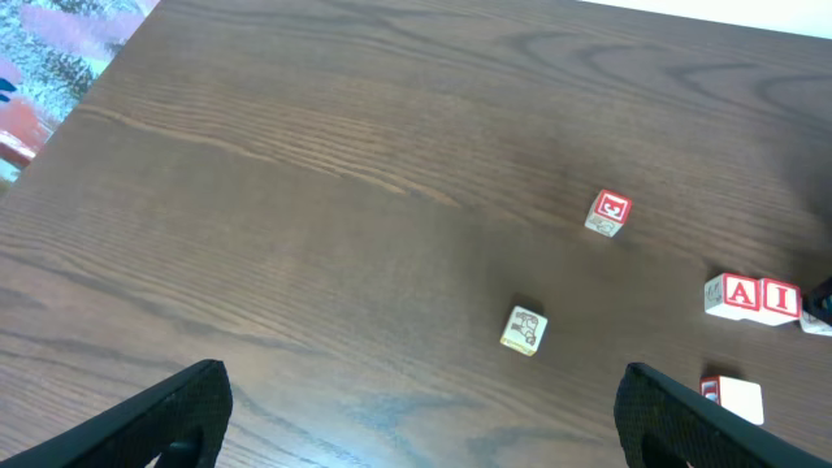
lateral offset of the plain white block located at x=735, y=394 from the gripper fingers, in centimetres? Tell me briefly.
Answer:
Best guess: 25.2 cm right.
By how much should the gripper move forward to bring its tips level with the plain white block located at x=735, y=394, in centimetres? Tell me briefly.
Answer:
17.2 cm forward.
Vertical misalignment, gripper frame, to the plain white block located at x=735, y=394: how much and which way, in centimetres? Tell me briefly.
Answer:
18.9 cm down in the wrist view.
